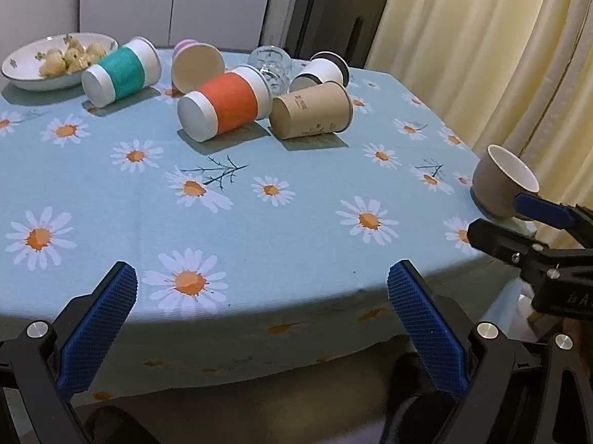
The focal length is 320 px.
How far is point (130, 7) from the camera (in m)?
1.353
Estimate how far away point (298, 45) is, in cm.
137.4
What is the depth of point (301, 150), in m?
0.376
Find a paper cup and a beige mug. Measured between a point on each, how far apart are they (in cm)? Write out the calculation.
Paper cup: pixel (320, 109), depth ≈ 36.4 cm
Beige mug: pixel (502, 175), depth ≈ 32.0 cm
Difference in the image plane ≈ 25.0 cm
Depth difference = 36.4 - 32.0 = 4.4 cm
Total distance = √(difference in the image plane² + depth difference²) = √(25.0² + 4.4²) = 25.4 cm
